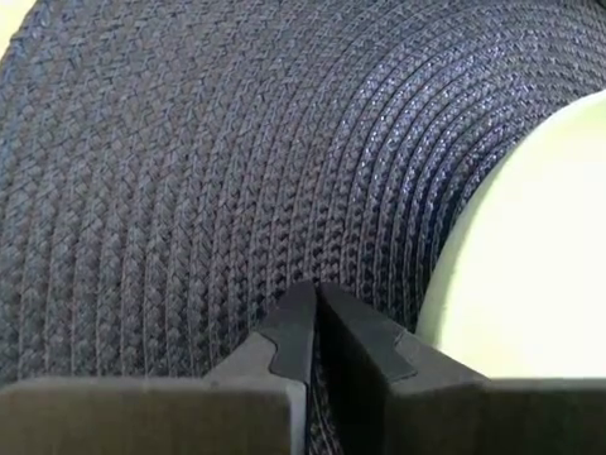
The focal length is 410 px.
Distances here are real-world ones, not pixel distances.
- point-to-point distance the spot at (302, 36)–the spot at (317, 46): 5 mm
- sensor-to-spot at (302, 36) distance: 124 mm
- the spot at (438, 412) z-depth: 45 mm
- camera-to-spot at (428, 82) distance: 136 mm
- the spot at (438, 412)–the spot at (540, 233) distance: 102 mm
- depth of the spot at (317, 46): 125 mm
- real distance the spot at (0, 218) to the spot at (428, 82): 128 mm
- camera range to the spot at (70, 272): 92 mm
